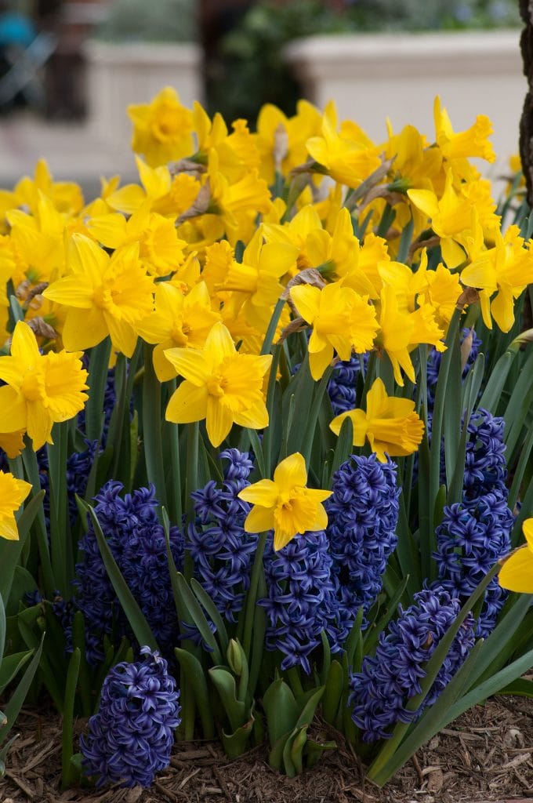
1. For this image, is point 305,542 less than 60 inches away from the camera? Return JSON.
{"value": true}
2. Please estimate how far point 203,620 lies from the green flower stem at 59,509. Give it in inches. Return JSON.
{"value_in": 6.9}
3. Estimate the distance that separates the green strap-shaped leaf at 122,588 and the yellow petal cluster at 286,503. Give it in inches. Return JSON.
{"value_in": 6.5}
